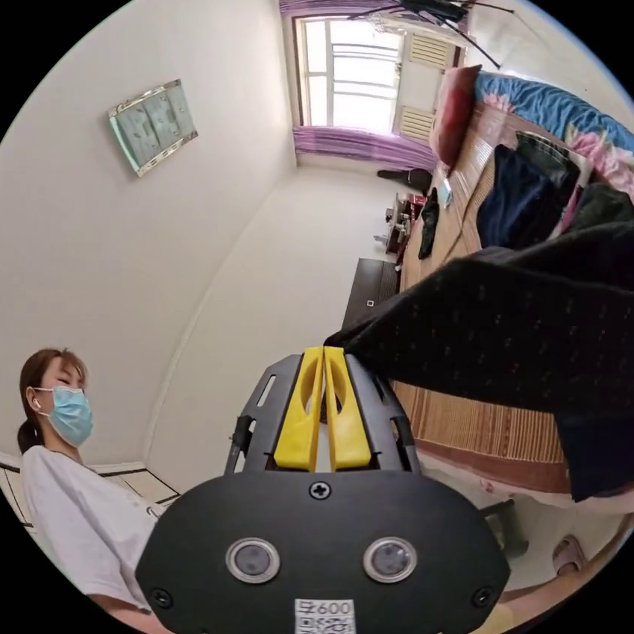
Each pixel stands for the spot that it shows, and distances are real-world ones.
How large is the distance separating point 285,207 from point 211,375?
10.132 feet

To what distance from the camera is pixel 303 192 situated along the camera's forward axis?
12.323ft

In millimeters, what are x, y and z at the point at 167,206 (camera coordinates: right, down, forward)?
(-1610, -1179, 1753)

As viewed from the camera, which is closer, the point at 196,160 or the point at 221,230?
the point at 196,160

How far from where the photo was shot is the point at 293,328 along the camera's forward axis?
8.710ft

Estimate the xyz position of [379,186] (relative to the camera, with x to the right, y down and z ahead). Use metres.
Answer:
(1.261, -2.729, 3.768)

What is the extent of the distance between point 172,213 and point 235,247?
141.0cm

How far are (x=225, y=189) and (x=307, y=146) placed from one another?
2430 mm

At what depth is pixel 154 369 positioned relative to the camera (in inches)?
83.08

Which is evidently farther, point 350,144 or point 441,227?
point 350,144

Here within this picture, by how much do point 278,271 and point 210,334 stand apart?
4.319ft

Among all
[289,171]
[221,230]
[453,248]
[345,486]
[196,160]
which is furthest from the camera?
[289,171]

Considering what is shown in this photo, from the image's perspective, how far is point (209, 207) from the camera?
7.838 feet

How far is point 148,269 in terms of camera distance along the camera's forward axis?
70.15 inches

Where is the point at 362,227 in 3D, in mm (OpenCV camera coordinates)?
(741, -1496, 3288)

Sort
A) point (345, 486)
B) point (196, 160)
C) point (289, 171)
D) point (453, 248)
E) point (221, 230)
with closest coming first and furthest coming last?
point (345, 486), point (453, 248), point (196, 160), point (221, 230), point (289, 171)

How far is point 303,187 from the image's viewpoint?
3826 mm

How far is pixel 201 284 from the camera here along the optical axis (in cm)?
269.4

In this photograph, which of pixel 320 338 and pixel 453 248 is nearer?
pixel 453 248

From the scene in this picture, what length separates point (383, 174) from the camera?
3.81 m

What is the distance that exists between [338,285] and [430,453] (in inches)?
93.36

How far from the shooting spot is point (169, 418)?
86.16 inches

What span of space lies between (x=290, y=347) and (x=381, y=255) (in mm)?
1919
